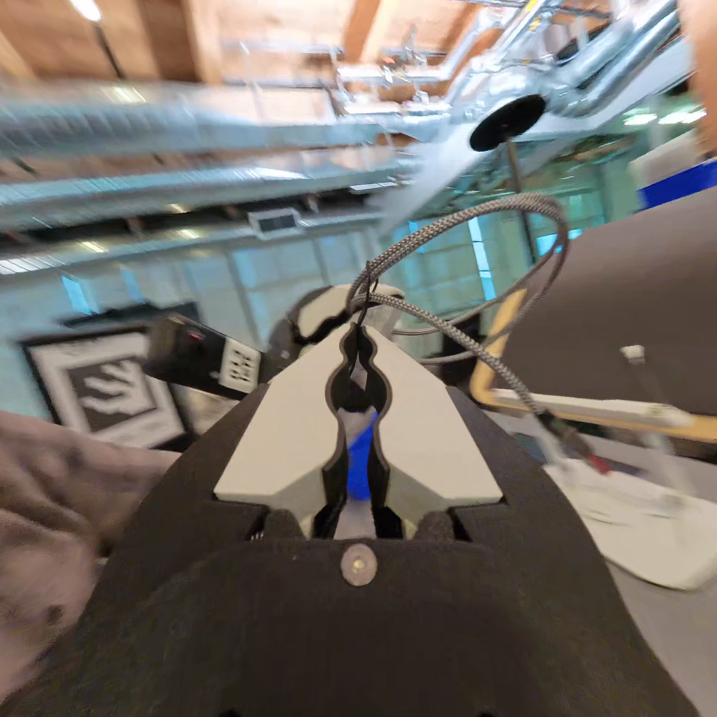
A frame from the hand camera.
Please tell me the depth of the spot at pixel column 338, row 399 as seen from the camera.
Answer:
0.10 m
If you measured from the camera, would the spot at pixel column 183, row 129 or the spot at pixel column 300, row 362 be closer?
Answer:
the spot at pixel column 300, row 362
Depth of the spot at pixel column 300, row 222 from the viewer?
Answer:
4.54 m
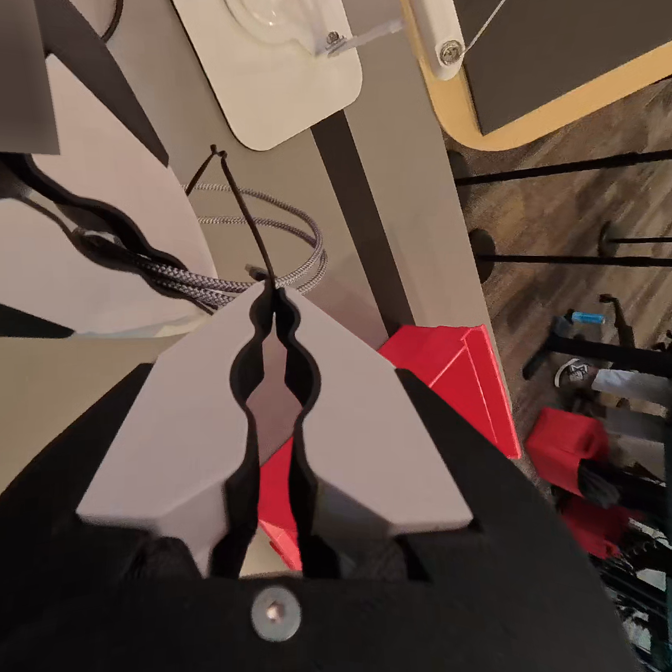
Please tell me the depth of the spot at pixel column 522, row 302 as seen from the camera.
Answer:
2.30 m
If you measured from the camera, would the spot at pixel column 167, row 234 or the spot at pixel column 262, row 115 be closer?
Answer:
the spot at pixel column 167, row 234
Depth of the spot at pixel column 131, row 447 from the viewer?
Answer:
0.07 m
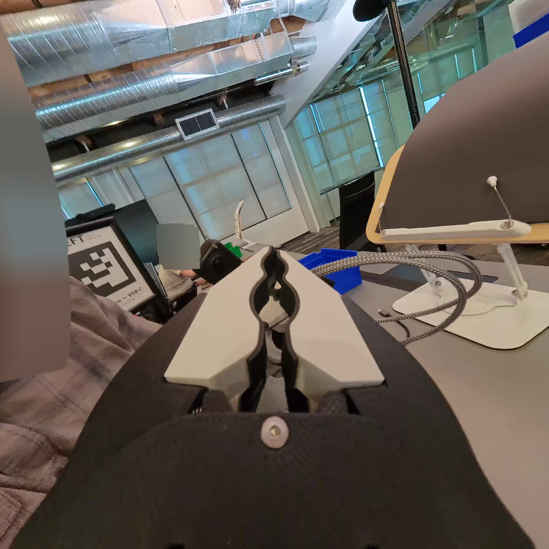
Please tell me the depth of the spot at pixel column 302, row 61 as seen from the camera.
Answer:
3.67 m
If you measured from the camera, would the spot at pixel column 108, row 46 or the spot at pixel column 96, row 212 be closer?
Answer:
the spot at pixel column 108, row 46
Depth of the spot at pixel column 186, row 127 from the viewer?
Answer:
4.00 m
